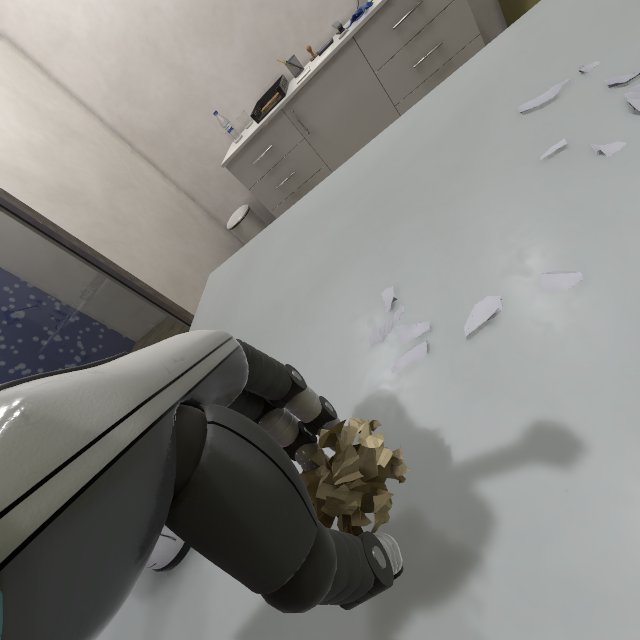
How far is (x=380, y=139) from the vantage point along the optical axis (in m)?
0.676

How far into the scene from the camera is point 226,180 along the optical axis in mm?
2839

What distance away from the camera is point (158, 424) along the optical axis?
0.070 meters

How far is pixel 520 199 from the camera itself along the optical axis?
347 millimetres

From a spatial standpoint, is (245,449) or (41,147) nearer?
(245,449)

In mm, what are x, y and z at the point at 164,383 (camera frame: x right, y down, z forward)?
(-36, 15, 81)

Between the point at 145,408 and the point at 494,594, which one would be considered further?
the point at 494,594

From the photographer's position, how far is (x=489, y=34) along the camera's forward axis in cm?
219.8

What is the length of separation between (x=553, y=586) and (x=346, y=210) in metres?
0.534

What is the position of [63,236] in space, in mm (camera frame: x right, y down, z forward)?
(-1397, -455, 1903)

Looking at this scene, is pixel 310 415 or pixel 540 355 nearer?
pixel 310 415

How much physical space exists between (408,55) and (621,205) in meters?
2.138

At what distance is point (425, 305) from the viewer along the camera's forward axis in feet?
1.153

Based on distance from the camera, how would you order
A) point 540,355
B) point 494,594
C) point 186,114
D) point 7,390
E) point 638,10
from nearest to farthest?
point 7,390
point 494,594
point 540,355
point 638,10
point 186,114

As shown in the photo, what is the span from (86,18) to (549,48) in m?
2.827

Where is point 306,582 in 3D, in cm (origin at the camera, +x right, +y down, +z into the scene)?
(-0.3, 6.4, 8.6)

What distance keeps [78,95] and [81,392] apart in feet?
10.710

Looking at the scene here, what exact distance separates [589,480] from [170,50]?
9.717ft

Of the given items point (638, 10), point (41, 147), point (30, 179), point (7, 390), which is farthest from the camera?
point (41, 147)

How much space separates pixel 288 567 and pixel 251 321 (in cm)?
53.1

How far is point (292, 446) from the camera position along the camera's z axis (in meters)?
0.180

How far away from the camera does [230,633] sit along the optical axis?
28.9 cm

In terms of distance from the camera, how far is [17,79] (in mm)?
2122
